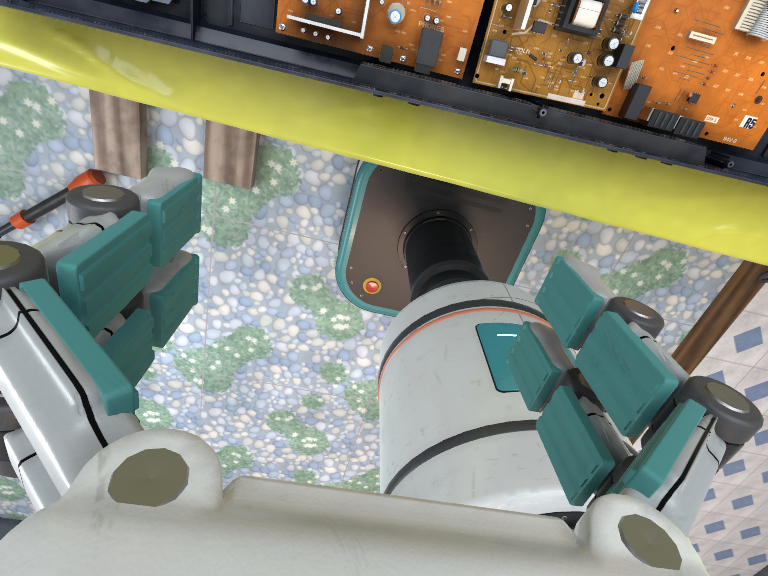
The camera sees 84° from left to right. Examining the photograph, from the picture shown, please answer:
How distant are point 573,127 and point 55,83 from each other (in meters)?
1.224

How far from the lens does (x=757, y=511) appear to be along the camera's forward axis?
199.0 cm

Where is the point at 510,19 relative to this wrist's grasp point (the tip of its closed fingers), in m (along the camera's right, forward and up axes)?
(0.106, 0.201, 0.216)

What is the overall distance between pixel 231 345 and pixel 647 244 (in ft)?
4.449

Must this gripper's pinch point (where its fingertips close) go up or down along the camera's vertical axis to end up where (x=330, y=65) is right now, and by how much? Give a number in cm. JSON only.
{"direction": "up", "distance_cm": 19.4}

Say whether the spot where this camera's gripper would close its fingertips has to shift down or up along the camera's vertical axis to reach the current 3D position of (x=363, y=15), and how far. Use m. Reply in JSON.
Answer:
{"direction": "up", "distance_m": 0.223}

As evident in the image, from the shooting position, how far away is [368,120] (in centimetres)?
42.0

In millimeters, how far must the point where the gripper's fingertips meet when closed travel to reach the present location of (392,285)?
967

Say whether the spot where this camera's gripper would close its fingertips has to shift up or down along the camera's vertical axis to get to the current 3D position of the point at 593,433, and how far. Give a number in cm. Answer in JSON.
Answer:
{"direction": "down", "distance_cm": 4.2}

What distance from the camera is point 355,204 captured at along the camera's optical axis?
3.301 feet

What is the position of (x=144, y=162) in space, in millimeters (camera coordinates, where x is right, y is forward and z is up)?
(-626, 1125, 328)

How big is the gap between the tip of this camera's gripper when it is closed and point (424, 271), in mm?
685

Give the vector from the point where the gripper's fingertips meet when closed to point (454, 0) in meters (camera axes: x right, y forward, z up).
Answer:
(0.061, 0.203, 0.233)

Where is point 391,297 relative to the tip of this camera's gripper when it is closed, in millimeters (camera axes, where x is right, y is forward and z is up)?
(23, 985, -28)

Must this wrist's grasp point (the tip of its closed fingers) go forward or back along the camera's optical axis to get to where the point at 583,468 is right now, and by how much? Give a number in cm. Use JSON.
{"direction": "back", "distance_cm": 3.4}

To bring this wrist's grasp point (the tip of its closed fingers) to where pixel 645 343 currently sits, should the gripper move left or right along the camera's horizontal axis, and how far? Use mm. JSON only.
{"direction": "right", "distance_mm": 69}

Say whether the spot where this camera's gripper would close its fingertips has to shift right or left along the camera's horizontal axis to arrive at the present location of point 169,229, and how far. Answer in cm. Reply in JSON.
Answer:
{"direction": "left", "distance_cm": 5.3}

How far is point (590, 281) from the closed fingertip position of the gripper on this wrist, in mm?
69

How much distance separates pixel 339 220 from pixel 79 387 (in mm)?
1199

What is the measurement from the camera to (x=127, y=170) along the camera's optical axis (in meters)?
1.114
